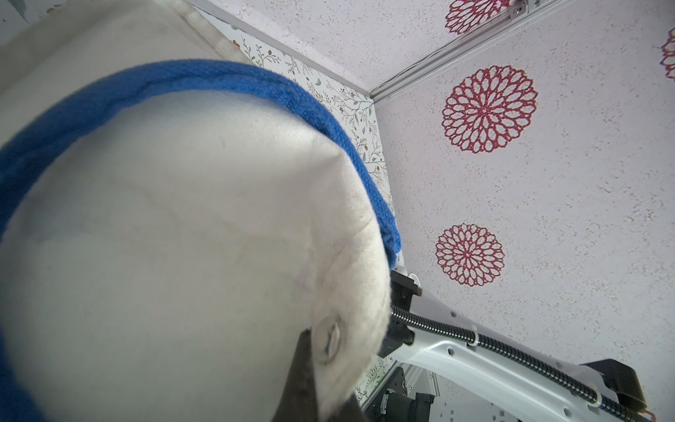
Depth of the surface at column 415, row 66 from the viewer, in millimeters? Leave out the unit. 696
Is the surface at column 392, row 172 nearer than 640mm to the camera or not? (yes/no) no
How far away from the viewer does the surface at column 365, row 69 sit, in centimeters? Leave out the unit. 67.1
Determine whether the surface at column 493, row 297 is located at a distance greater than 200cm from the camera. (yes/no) no
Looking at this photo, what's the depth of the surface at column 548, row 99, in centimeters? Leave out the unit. 54.0
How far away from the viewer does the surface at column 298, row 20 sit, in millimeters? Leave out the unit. 479
